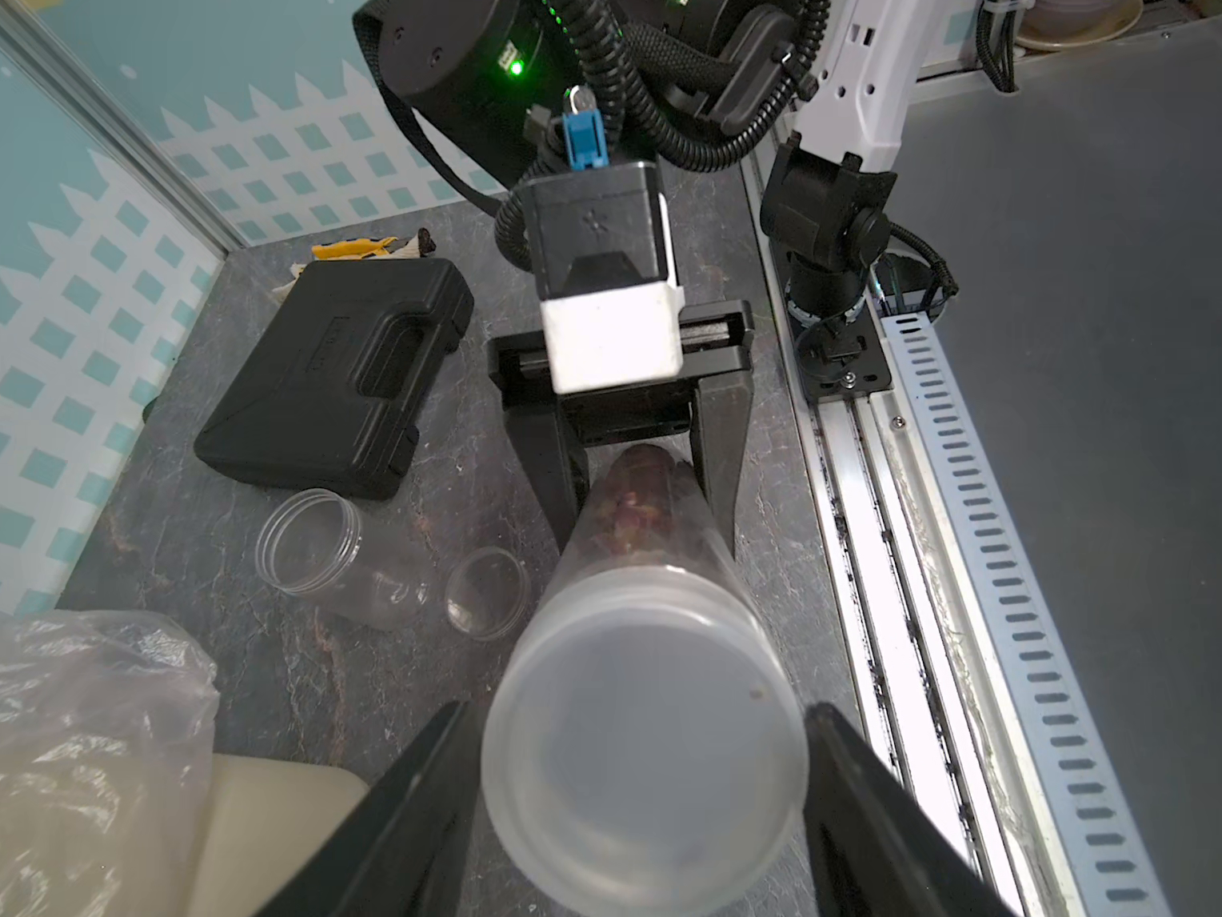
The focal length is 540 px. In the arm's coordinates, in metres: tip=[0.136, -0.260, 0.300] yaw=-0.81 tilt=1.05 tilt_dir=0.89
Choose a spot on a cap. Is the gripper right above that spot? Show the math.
Cap: pixel (644, 762)
Going straight down, the gripper lands at: (636, 733)
Error right in the image ≈ 0.004 m
Error up in the image ≈ -0.005 m
Image right, in the arm's axes = (cos(yaw), sin(yaw)) = (cos(-0.81), sin(-0.81)) = (0.689, -0.724)
Image up, in the arm's axes = (-sin(yaw), cos(yaw)) = (0.724, 0.689)
Move = error right × image right + error up × image up = 0.004 × (0.689, -0.724) + (-0.005) × (0.724, 0.689) = (-0.001, -0.006) m
Target = tip + move = (0.136, -0.260) + (-0.001, -0.006) = (0.135, -0.266) m
Length of the move = √((-0.001)² + (-0.006)²) = 0.006 m
Lined up (within 0.02 m)? 0.006 < 0.02, so yes
